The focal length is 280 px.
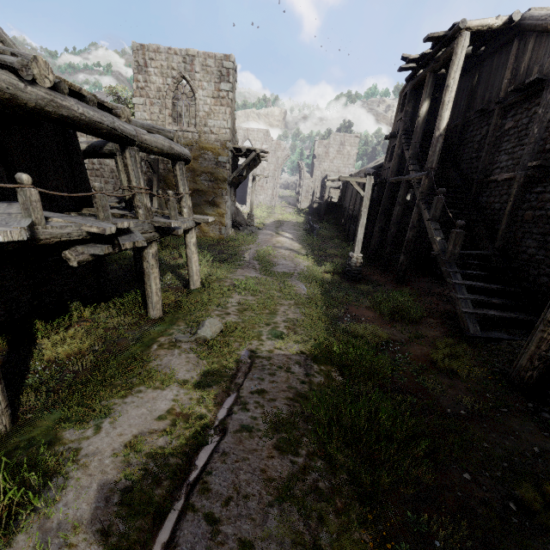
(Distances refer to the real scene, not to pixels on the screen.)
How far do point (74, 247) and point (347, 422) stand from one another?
584cm

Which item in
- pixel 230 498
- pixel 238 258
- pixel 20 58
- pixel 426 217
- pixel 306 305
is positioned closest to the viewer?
pixel 230 498

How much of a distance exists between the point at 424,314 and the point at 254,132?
3840 cm

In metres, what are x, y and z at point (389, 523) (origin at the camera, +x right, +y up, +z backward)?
(1.32, -2.87, -3.17)

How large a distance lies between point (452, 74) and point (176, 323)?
14.1 metres

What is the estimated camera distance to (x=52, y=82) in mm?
4770

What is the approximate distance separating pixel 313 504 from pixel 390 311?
7.48m

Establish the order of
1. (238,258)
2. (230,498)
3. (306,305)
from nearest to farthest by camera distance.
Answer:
(230,498), (306,305), (238,258)

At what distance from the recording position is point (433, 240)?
10570mm

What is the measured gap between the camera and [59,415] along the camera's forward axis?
4.20 meters

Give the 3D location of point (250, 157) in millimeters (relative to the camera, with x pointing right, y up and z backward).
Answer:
(-1675, 8025, -18812)

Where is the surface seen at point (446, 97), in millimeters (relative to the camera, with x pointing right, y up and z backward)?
(7019, 7265, -11258)

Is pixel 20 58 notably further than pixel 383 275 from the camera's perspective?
No

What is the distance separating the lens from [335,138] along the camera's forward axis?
3988 centimetres

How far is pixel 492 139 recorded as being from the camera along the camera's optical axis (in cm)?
1126

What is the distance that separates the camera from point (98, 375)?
503cm

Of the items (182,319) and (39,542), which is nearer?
(39,542)

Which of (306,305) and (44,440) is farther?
(306,305)

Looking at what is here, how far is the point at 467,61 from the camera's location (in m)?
13.8

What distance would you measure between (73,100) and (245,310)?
6.27 m

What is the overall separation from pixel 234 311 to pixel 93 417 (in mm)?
4662

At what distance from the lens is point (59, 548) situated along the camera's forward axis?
2607mm

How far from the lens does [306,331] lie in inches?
298
